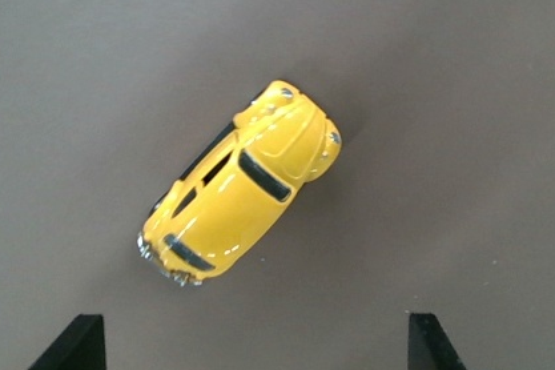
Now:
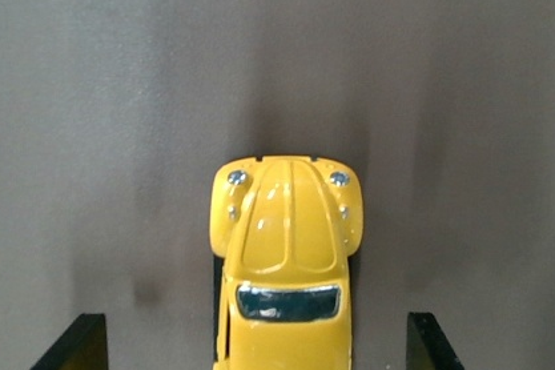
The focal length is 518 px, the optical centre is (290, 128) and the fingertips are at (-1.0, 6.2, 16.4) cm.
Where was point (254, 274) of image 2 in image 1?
[257, 151]
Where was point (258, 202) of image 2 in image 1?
[287, 116]
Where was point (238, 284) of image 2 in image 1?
[244, 148]
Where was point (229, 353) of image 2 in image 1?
[208, 179]
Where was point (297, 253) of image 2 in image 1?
[285, 157]
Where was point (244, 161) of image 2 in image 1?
[294, 88]
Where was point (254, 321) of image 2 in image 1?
[239, 172]
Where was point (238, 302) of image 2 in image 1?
[238, 157]
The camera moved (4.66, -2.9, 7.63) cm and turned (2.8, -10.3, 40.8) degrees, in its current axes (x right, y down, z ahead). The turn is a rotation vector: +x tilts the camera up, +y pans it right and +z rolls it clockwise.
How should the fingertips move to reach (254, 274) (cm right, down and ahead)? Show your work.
Match in image 1: (257, 151)
Lens distortion: small
With the camera's turn undone = (257, 151) rotated by (-2.8, 10.3, -40.8) degrees = (375, 159)
Shift in x = 375 - 254 = 121 px
Pixels from centre = 375 - 290 = 85 px
Depth = (focal length * move right - pixels from centre * move ahead) / shift = (518 * 4.66 - 85 * 7.63) / 121 = (2413.88 - 648.55) / 121 = 1765.33 / 121 = 14.6 cm
Right of the camera = (x - centre x) * depth / focal length = (254 - 290) * 14.6 / 518 = -1.0 cm
Down from the camera = (y - centre y) * depth / focal length = (274 - 128) * 14.6 / 518 = 4.1 cm
From the fingertips = (right, down, depth) - fingertips = (-1.0, 4.1, 14.6) - (-1.0, 6.2, 16.4) = (0.0, -2.1, -1.8) cm
Would the fingertips close on that exact spot? no
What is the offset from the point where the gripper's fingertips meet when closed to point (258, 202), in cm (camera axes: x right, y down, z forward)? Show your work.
Match in image 1: (287, 116)
Lens distortion: small
With the camera's turn undone = (287, 116) rotated by (-2.8, 10.3, -40.8) degrees = (375, 112)
Shift in x = 375 - 258 = 117 px
Pixels from centre = 375 - 290 = 85 px
Depth = (focal length * move right - pixels from centre * move ahead) / shift = (518 * 4.66 - 85 * 7.63) / 117 = (2413.88 - 648.55) / 117 = 1765.33 / 117 = 15.1 cm
Right of the camera = (x - centre x) * depth / focal length = (258 - 290) * 15.1 / 518 = -0.9 cm
Down from the camera = (y - centre y) * depth / focal length = (202 - 128) * 15.1 / 518 = 2.2 cm
From the fingertips = (right, down, depth) - fingertips = (-0.9, 2.2, 15.1) - (-1.0, 6.2, 16.4) = (0.1, -4.0, -1.3) cm
Would the fingertips close on that exact spot? no
